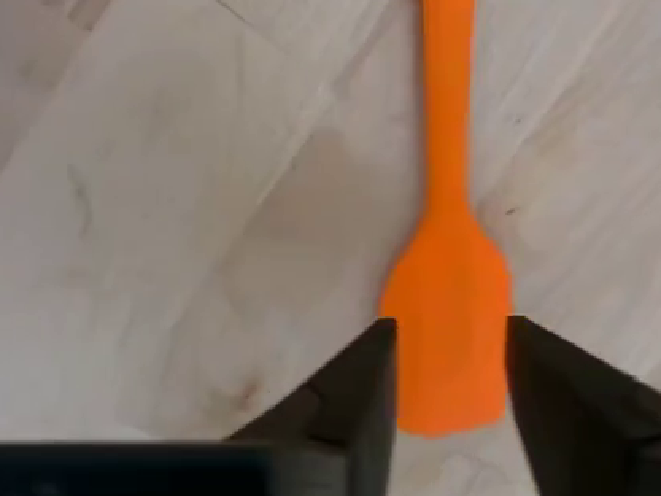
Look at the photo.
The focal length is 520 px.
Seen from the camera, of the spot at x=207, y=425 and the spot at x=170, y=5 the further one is the spot at x=207, y=425.
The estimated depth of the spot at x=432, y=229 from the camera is 5.1 inches.
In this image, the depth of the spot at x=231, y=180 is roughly 4.9 inches.
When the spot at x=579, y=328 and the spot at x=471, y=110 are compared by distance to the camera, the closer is the spot at x=471, y=110.
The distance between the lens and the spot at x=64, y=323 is 5.1 inches.
